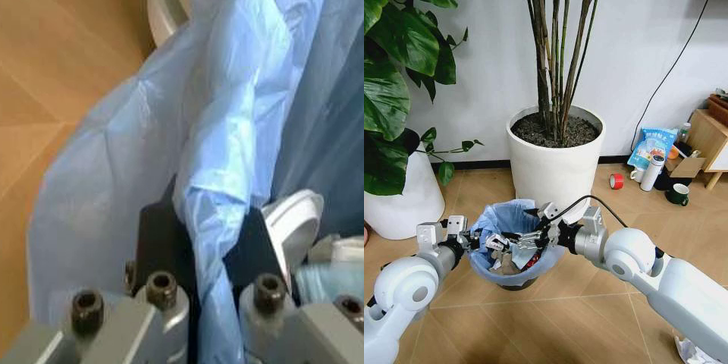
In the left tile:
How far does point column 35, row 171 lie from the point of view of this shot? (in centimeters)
50.8

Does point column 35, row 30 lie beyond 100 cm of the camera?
Nope

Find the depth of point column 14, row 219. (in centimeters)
47.5

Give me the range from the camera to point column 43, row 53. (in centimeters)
59.8

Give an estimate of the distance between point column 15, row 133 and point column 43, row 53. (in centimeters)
12.7

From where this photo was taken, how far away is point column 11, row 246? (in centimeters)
46.0

